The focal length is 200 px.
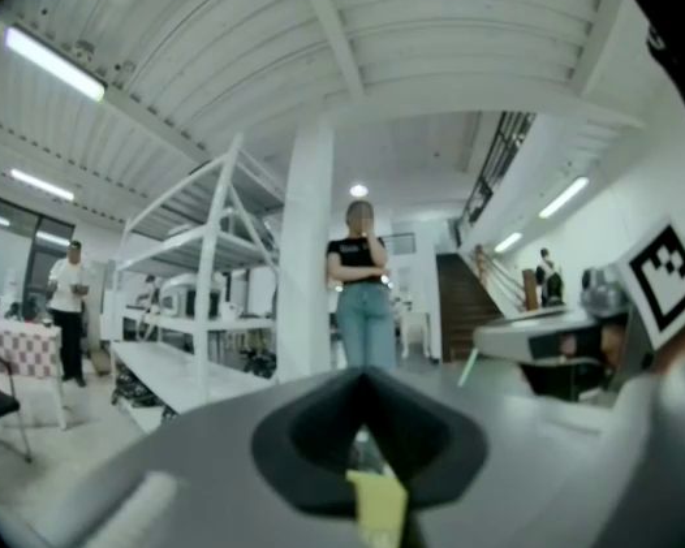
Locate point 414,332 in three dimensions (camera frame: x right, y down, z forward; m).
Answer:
(1.365, 1.129, 3.514)

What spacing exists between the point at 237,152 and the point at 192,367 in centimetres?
151.9

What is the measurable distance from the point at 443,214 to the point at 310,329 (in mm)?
7064

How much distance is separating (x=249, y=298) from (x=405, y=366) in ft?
19.80

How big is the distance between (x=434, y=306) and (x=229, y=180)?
2.72m

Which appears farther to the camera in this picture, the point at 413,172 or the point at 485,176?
the point at 413,172

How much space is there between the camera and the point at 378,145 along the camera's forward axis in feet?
17.01

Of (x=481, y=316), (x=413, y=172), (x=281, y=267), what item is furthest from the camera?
(x=413, y=172)

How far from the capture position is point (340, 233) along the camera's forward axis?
7.25m

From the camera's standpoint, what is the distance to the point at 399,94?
1.15 meters

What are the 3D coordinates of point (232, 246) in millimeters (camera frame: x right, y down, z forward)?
(-616, -150, 1029)

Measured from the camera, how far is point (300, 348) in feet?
3.25

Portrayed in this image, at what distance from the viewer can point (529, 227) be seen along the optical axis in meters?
3.61

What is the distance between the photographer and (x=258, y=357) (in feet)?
5.08

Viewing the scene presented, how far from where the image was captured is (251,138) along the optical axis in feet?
5.42

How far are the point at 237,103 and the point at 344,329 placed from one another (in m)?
2.16

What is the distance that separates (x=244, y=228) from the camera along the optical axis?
3.474 ft

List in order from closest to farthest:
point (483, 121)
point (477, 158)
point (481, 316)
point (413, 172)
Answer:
point (481, 316), point (483, 121), point (477, 158), point (413, 172)

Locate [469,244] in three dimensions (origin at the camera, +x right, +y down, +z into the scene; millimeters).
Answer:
(3499, -832, 4769)

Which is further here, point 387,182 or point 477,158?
point 387,182

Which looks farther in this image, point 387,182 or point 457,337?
point 387,182

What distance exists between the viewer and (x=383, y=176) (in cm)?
651.3

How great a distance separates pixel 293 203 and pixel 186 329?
2.967 feet
